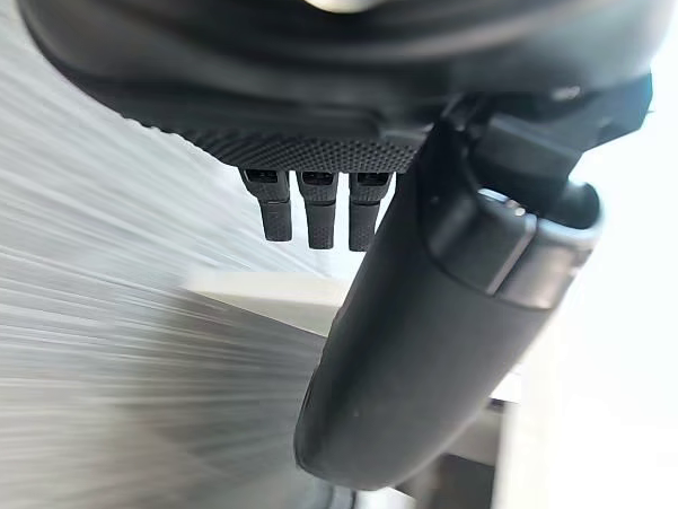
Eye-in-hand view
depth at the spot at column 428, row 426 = 6.1 centimeters
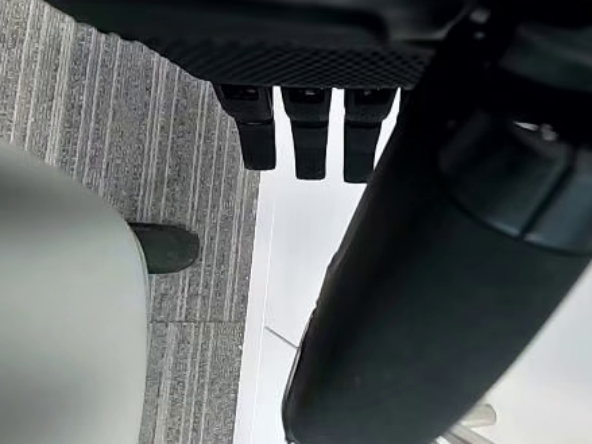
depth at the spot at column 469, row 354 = 5.8 centimeters
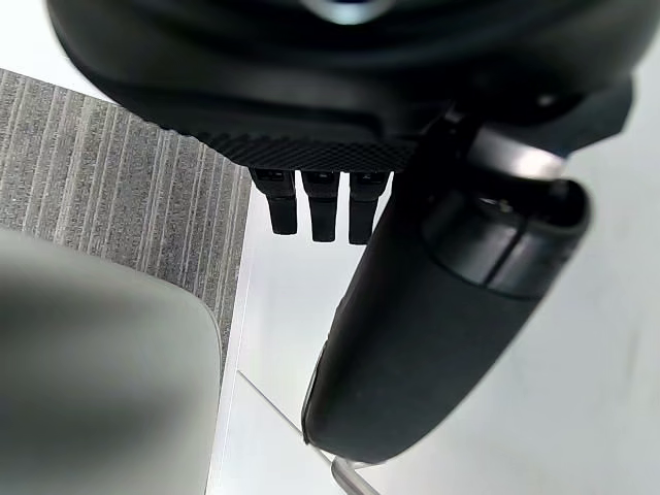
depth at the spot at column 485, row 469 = 14.8 centimeters
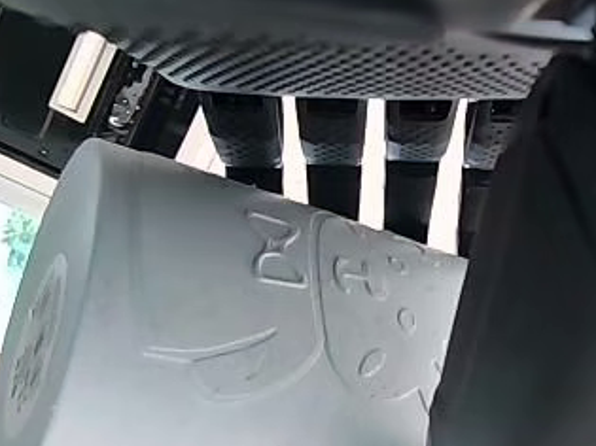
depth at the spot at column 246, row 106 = 12.8 centimeters
